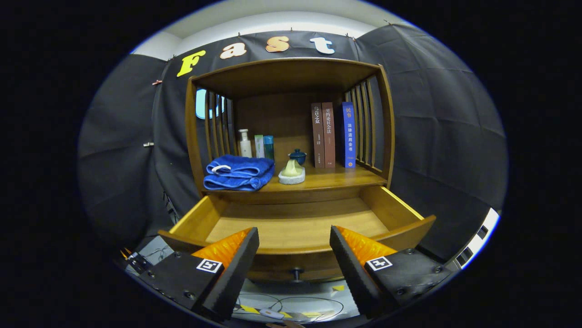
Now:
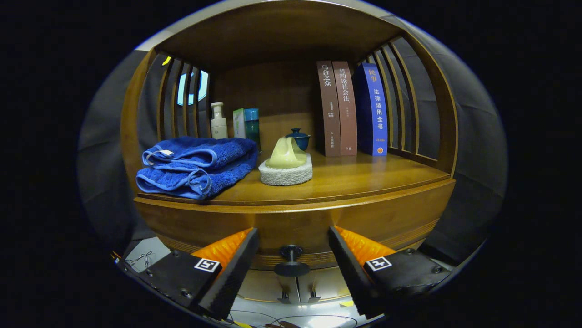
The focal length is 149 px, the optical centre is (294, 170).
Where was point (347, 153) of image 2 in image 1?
[328, 166]
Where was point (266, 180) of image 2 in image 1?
[282, 182]
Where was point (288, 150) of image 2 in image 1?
[292, 167]
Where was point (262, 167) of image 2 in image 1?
[280, 176]
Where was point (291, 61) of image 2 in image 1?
[294, 94]
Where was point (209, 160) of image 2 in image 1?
[255, 172]
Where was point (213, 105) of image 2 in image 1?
[241, 130]
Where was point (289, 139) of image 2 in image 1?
[293, 161]
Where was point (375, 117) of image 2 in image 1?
[347, 143]
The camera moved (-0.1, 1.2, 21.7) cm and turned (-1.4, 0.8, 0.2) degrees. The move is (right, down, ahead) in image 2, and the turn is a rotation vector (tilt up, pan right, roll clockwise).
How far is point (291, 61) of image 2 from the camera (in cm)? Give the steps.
Match in image 1: (294, 94)
Lens distortion: too large to triangulate
Estimated depth: about 37.8 cm
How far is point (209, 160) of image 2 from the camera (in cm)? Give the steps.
Match in image 1: (255, 172)
Lens distortion: too large to triangulate
Estimated depth: about 16.4 cm
